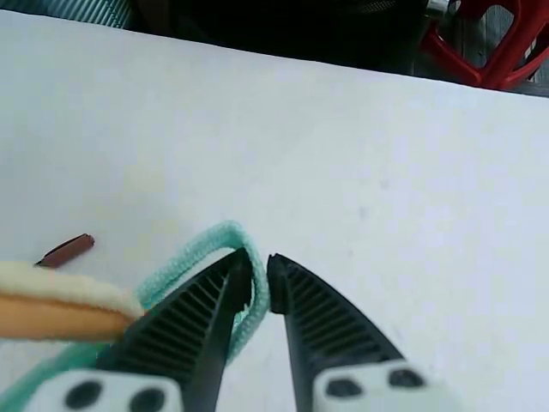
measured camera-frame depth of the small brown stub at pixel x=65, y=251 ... 309 mm
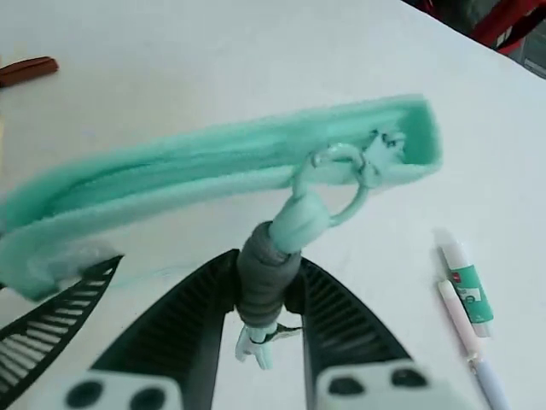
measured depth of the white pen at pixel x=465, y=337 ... 342 mm
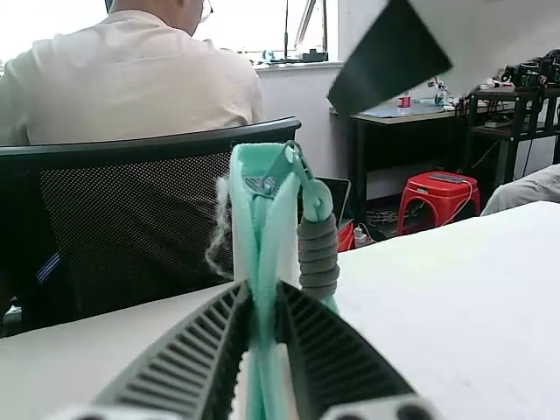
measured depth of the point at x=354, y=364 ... 97 mm
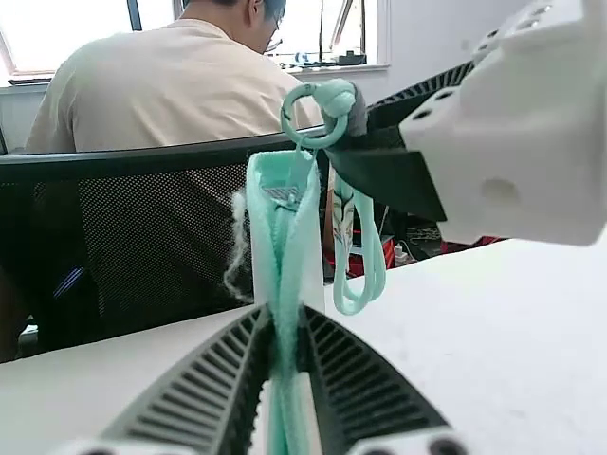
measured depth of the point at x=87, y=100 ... 561 mm
